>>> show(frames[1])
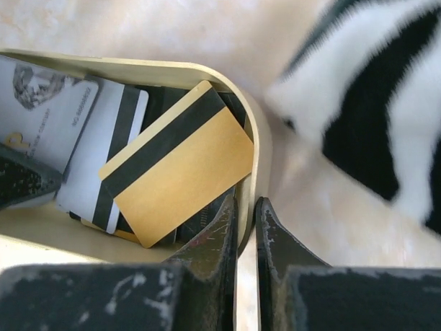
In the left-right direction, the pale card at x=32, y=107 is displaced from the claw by 11.4 centimetres left.
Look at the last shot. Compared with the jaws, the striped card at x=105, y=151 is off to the left.
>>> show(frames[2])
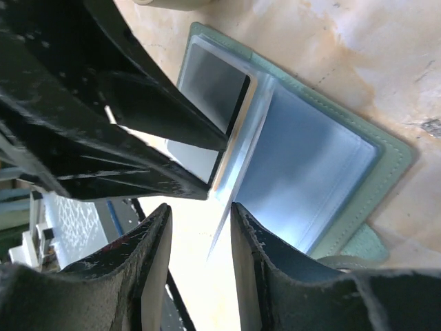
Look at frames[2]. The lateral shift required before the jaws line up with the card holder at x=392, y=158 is 8.2 centimetres right.
